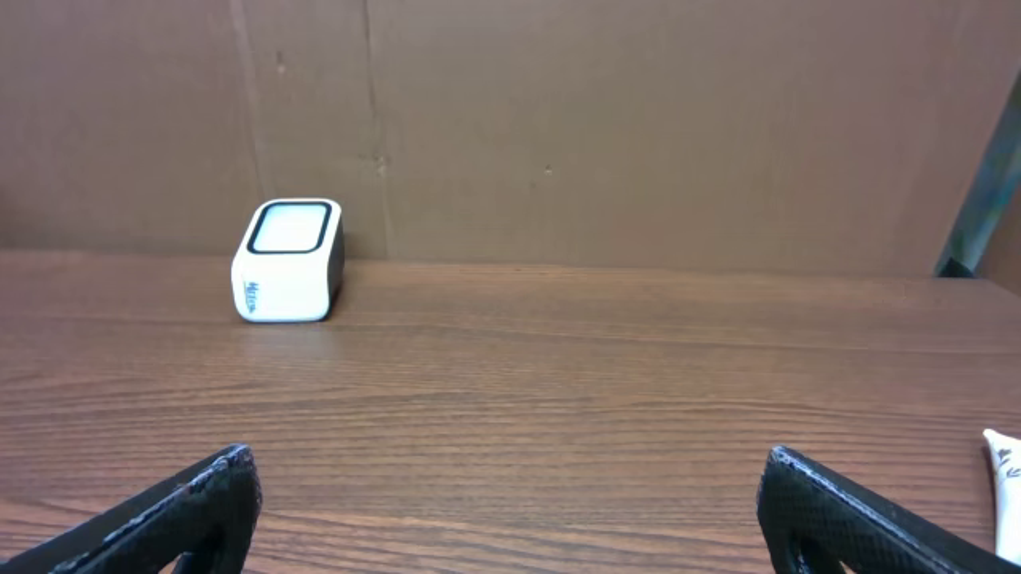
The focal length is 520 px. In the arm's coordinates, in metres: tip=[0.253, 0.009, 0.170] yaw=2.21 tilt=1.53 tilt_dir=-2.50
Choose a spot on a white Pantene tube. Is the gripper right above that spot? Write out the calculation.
White Pantene tube: at (1005, 447)
Where the gripper would land: below the picture
Offset right in the picture ≈ 0.329 m
Offset up in the picture ≈ 0.186 m
Picture right, in the arm's axes = (cos(yaw), sin(yaw)) = (cos(2.21), sin(2.21)) = (-0.597, 0.803)
Picture up, in the arm's axes = (-sin(yaw), cos(yaw)) = (-0.803, -0.597)
Move = offset right × picture right + offset up × picture up = 0.329 × (-0.597, 0.803) + 0.186 × (-0.803, -0.597) = (-0.346, 0.153) m
New position = tip + move = (0.253, 0.009) + (-0.346, 0.153) = (-0.093, 0.162) m
Distance to move = √((-0.346)² + 0.153²) = 0.378 m
Lined up (within 0.02 m)? 0.378 ≥ 0.02, so no
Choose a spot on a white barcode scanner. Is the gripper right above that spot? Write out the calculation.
White barcode scanner: at (289, 260)
Where the gripper would land: below the picture
Offset right in the picture ≈ -0.204 m
Offset up in the picture ≈ 0.373 m
Picture right, in the arm's axes = (cos(yaw), sin(yaw)) = (cos(2.21), sin(2.21)) = (-0.597, 0.803)
Picture up, in the arm's axes = (-sin(yaw), cos(yaw)) = (-0.803, -0.597)
Move = offset right × picture right + offset up × picture up = -0.204 × (-0.597, 0.803) + 0.373 × (-0.803, -0.597) = (-0.178, -0.386) m
New position = tip + move = (0.253, 0.009) + (-0.178, -0.386) = (0.075, -0.377) m
Distance to move = √((-0.178)² + (-0.386)²) = 0.425 m
Lined up (within 0.02 m)? 0.425 ≥ 0.02, so no
